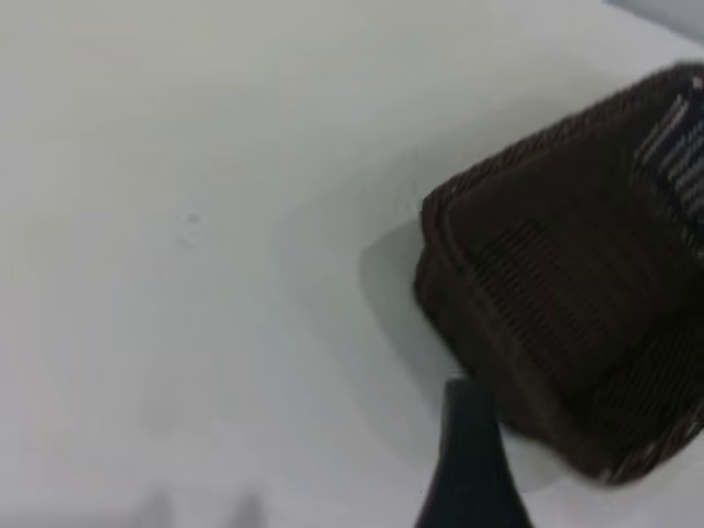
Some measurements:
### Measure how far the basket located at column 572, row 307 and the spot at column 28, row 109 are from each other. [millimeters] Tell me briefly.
roughly 401mm

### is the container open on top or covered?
open on top

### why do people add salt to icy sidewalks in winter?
Salt lowers the freezing point of water, so the ice melts and the path is less slippery.

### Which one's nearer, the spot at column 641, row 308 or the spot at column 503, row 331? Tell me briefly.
The spot at column 503, row 331 is nearer.

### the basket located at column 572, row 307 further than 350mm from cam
yes

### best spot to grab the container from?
pinch it by the rim

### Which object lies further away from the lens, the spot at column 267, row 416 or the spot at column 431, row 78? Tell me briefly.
The spot at column 431, row 78 is farther.

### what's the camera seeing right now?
A dark brown woven-looking basket on a plain white surface, with a dark gripper finger poking in at the bottom edge.

